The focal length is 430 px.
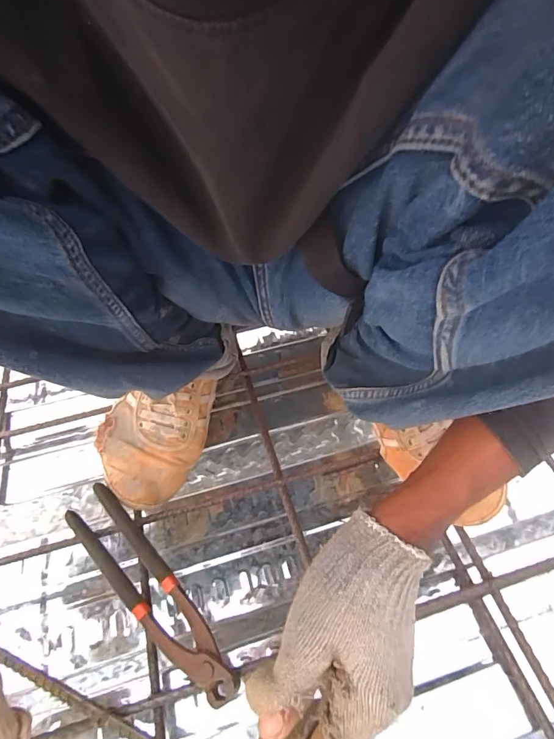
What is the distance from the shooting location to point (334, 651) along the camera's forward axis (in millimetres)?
236

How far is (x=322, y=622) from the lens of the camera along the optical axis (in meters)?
0.243

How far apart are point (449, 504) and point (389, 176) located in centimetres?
19.2

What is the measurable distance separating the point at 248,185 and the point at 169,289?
0.143 meters

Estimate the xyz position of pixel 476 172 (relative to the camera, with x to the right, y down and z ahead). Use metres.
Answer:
(0.055, -0.054, 0.121)

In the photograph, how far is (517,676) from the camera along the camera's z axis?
0.348 metres

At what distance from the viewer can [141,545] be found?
38.2 cm

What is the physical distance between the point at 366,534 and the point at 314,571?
0.131ft

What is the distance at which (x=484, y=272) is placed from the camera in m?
0.125

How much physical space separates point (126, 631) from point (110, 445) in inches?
7.46

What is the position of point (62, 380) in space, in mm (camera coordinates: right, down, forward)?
(-135, 7, 270)

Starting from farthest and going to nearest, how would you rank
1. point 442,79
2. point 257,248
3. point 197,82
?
point 257,248 > point 197,82 > point 442,79

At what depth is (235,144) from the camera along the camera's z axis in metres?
0.175

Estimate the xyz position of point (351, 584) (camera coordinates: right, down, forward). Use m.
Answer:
(0.044, 0.126, 0.248)

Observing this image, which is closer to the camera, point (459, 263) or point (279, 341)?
point (459, 263)

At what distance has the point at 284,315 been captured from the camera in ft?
1.335

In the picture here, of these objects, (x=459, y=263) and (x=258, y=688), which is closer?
(x=459, y=263)

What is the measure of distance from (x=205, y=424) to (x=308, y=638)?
0.260m

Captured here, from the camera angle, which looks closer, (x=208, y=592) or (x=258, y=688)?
(x=258, y=688)

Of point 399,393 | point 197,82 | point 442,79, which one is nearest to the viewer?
point 442,79

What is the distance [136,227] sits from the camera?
258mm

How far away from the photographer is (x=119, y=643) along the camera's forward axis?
0.421 metres

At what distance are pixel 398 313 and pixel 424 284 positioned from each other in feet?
0.128
